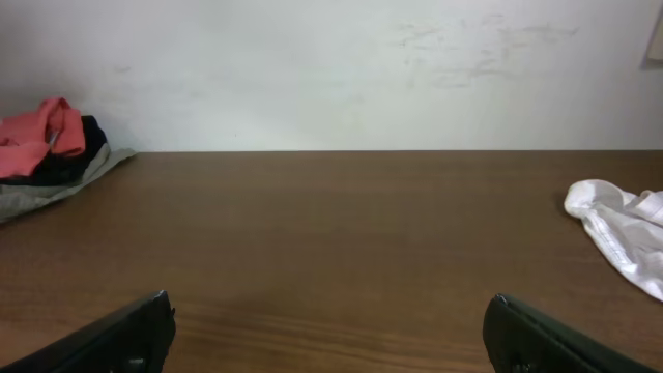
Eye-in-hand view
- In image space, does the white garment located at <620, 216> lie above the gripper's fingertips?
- Yes.
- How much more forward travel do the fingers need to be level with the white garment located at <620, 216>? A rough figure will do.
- 25 cm along the approach axis.
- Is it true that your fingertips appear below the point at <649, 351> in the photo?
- No.
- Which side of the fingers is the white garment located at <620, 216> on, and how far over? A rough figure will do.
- Maybe 32 cm right.
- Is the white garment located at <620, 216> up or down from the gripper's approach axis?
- Move the gripper down.
